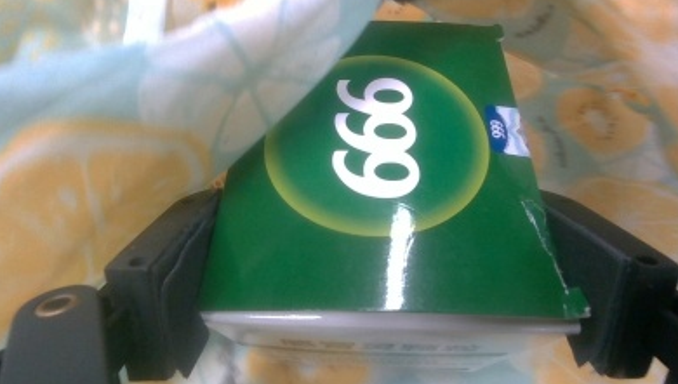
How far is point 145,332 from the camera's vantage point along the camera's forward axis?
6.3cm

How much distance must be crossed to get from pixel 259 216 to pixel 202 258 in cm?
1.4

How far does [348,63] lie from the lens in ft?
0.300

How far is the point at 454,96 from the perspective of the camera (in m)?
0.087

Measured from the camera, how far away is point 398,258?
0.067 m

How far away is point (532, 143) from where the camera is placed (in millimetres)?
197

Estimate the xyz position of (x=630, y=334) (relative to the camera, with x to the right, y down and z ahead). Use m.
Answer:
(0.049, 0.024, 0.064)

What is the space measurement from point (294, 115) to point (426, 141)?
0.096 feet

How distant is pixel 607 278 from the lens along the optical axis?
0.209 feet

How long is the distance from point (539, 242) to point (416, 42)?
0.187 ft

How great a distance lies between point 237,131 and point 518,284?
0.203ft

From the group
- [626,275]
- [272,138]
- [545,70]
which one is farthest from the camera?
[545,70]

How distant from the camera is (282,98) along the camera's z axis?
0.266 ft

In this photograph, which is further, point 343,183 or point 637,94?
point 637,94

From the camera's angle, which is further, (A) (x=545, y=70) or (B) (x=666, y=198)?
(A) (x=545, y=70)

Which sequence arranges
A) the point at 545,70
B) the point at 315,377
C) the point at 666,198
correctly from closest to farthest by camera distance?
the point at 315,377 < the point at 666,198 < the point at 545,70

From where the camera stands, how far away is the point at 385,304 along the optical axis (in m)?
0.063

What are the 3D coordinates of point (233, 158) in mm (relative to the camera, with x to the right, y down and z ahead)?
(-24, -7, 84)

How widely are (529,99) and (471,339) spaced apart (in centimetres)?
18.1

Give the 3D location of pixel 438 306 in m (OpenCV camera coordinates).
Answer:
(0.017, 0.019, 0.063)

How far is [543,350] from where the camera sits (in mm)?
147
